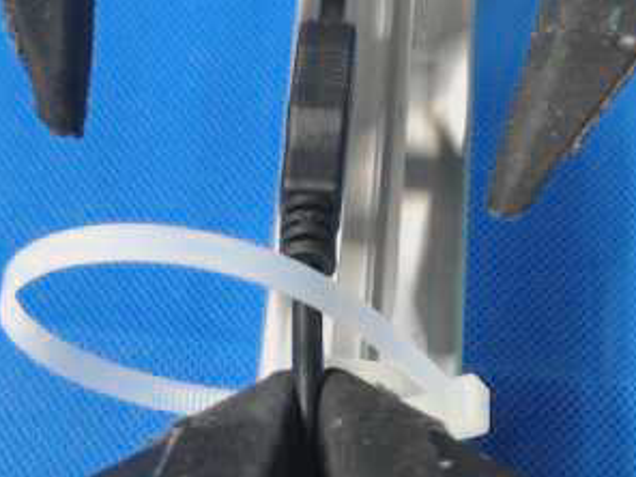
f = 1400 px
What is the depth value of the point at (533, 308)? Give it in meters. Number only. 0.241
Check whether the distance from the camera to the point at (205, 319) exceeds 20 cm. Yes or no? Yes.
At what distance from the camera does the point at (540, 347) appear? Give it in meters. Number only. 0.237
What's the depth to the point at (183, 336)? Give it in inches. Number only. 9.4
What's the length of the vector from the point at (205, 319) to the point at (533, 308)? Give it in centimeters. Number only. 5.7
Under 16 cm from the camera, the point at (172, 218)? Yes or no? No.
